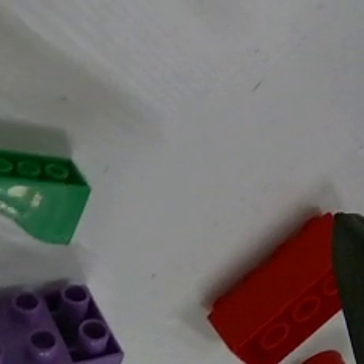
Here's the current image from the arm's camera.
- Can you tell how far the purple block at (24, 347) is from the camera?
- Roughly 0.176 m.
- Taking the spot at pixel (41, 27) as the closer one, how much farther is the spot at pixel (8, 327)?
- 0.032 m.
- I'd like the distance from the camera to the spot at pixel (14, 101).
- It's about 0.156 m away.
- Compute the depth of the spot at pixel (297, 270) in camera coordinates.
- Its depth is about 0.235 m.
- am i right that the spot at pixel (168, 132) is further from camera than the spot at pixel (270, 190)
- nope
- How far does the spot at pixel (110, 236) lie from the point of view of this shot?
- Roughly 0.198 m from the viewpoint.
